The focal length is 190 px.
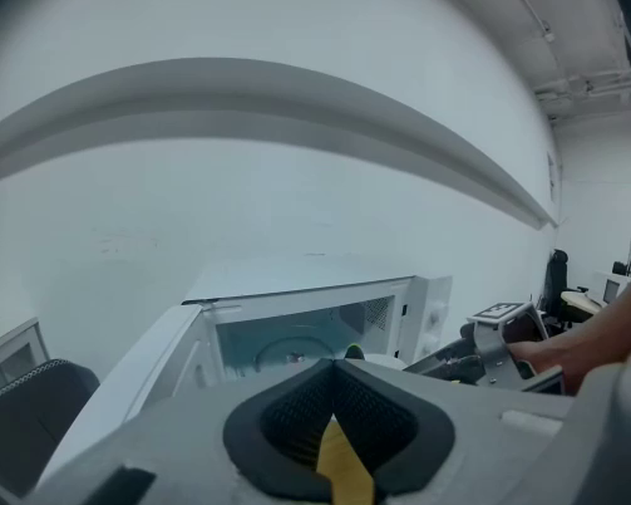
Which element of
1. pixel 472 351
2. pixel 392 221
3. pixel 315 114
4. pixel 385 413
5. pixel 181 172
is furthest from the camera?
pixel 392 221

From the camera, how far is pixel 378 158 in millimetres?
666

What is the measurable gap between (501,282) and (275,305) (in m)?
1.708

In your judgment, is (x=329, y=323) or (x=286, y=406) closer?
(x=286, y=406)

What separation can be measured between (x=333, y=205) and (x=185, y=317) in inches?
21.72

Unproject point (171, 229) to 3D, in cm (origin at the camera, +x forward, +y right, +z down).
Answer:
(48.7, -41.9, -7.3)

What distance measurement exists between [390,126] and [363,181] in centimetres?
26.8

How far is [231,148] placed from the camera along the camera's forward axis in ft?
1.710

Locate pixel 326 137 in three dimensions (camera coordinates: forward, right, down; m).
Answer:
(0.603, 0.033, -0.395)

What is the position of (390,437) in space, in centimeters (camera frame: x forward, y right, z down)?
(5.3, 2.9, 7.6)

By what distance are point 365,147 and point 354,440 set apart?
0.775 meters

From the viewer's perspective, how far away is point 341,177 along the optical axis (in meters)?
0.629

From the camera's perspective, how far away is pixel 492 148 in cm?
66.1

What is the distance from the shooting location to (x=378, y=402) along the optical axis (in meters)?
0.062

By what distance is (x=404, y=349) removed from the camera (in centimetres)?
33.2

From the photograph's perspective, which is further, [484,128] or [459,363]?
[484,128]

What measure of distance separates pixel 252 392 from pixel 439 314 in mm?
384

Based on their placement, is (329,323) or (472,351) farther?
(329,323)

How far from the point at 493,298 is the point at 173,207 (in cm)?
187.2

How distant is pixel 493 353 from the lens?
4.78 inches

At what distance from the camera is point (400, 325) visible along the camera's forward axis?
32.8 cm

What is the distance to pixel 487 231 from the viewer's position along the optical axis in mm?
946

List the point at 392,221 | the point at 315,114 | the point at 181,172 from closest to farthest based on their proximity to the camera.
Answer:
the point at 181,172, the point at 315,114, the point at 392,221
